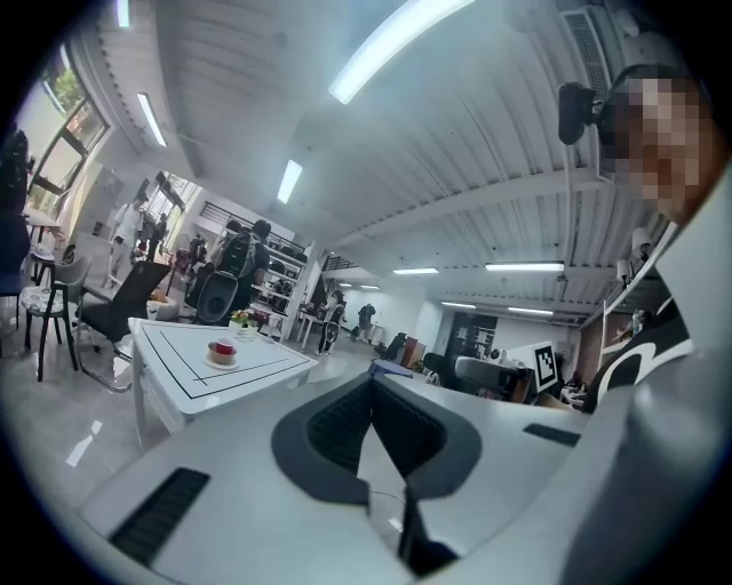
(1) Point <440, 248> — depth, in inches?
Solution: 129.1
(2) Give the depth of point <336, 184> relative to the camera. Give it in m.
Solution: 2.415
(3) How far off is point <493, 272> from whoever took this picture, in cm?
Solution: 335.1
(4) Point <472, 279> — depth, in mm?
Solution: 4077
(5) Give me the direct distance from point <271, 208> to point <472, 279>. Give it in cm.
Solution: 529.7
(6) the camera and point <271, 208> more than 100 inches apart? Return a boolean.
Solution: true
